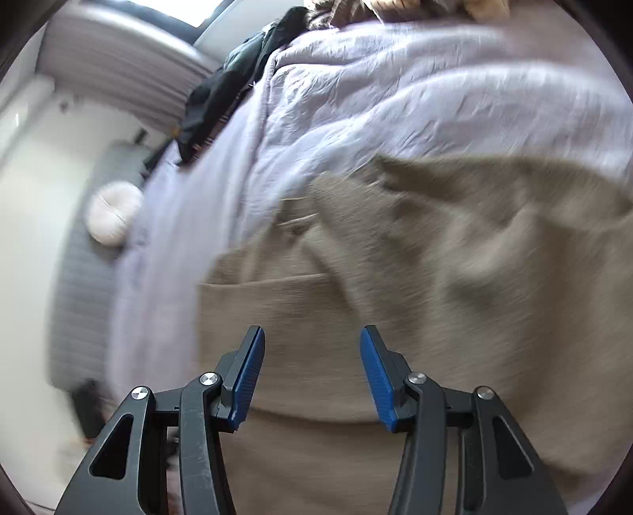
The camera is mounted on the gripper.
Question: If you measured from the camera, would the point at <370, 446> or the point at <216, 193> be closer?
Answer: point at <370, 446>

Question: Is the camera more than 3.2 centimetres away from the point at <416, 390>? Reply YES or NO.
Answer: YES

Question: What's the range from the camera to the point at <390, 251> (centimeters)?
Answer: 18

